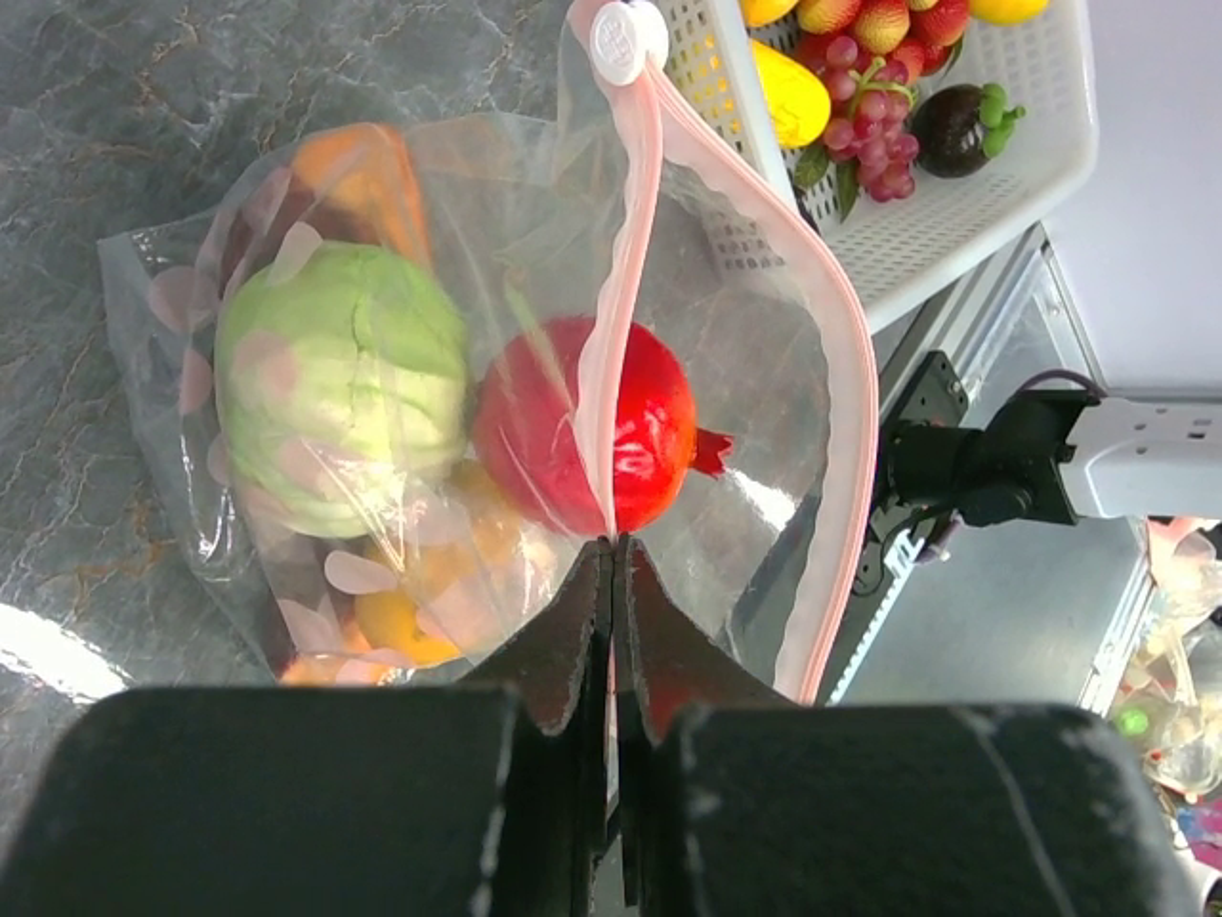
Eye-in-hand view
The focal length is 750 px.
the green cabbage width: 0.090 meters
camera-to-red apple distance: 0.236 meters
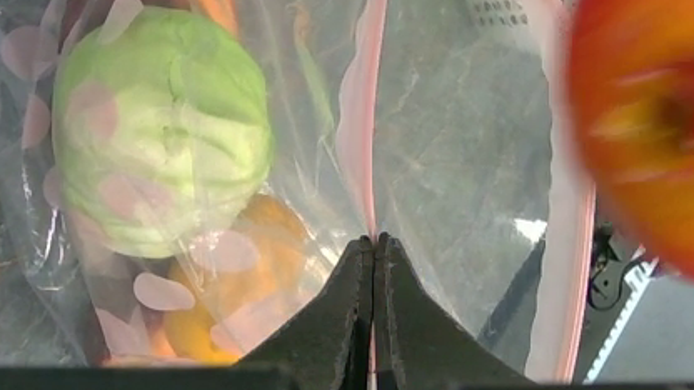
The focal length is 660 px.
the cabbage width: 0.085 meters
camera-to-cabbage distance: 0.225 meters
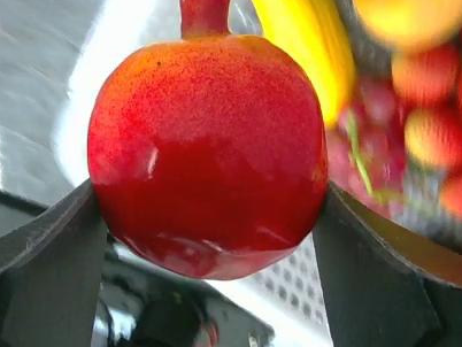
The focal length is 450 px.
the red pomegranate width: 0.070 meters
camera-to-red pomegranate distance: 0.111 meters
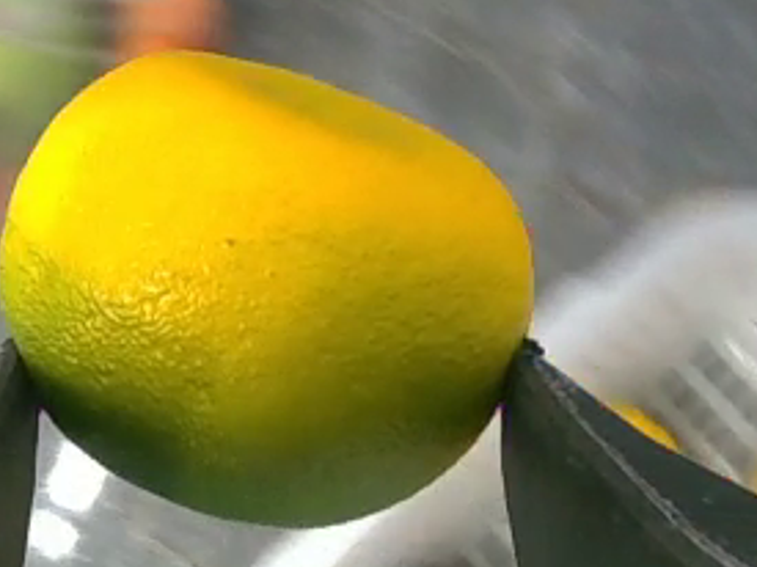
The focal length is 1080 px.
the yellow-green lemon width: 0.066 meters
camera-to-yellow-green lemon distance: 0.123 meters
